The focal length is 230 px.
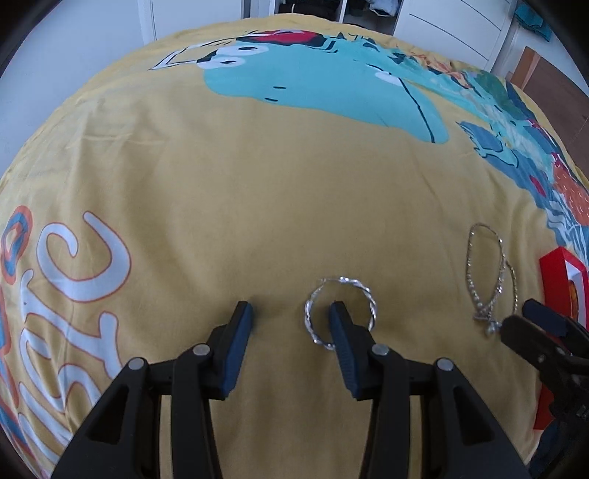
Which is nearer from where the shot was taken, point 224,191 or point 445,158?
point 224,191

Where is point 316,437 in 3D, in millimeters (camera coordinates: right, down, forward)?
(12, 89, 79)

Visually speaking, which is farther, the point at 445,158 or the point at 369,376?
the point at 445,158

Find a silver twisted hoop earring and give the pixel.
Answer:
(371,306)

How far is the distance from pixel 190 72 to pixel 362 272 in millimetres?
319

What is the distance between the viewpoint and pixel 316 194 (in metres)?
0.13

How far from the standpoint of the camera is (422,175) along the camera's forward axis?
0.15 m

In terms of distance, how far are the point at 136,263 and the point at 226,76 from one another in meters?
0.23

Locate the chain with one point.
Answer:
(486, 280)

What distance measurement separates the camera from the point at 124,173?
0.13m

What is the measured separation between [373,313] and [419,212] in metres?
0.08

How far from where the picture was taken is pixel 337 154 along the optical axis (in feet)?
0.49

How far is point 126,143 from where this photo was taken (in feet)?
0.46

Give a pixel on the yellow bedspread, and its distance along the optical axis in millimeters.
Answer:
(258, 206), 127 millimeters

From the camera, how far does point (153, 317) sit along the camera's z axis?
0.315ft

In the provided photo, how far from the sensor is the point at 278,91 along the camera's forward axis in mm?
188

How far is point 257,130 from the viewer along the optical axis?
0.508 feet

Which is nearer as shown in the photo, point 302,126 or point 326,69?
point 302,126

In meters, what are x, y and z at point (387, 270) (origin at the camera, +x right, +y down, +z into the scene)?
(0.053, 0.012, 0.117)

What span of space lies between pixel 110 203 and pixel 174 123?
90 mm
